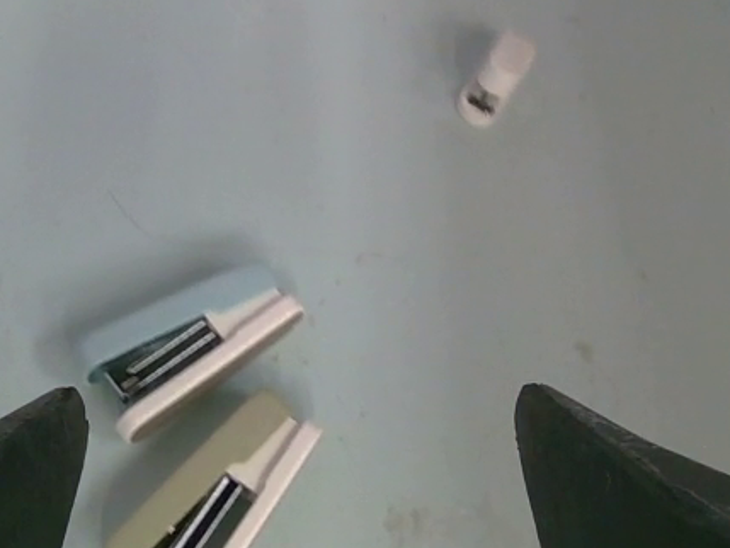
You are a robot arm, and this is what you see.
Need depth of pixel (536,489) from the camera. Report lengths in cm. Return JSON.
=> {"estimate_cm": 13.6}
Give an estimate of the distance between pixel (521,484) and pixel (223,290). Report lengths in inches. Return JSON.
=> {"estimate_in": 7.0}
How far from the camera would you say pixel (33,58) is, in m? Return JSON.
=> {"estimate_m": 0.405}
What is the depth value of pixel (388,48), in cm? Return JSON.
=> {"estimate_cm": 48.3}
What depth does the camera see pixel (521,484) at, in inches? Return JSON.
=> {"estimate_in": 14.6}
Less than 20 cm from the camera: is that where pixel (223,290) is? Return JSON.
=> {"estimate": false}
